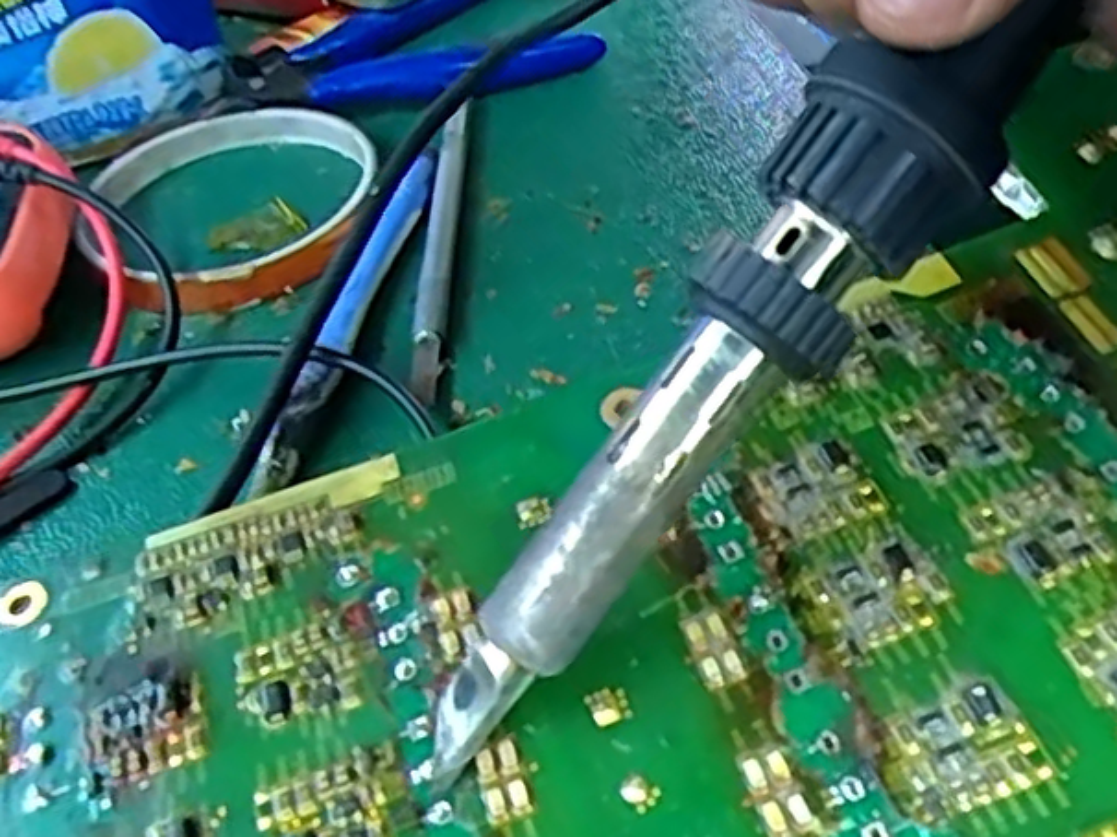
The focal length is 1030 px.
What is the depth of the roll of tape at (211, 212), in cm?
28.6
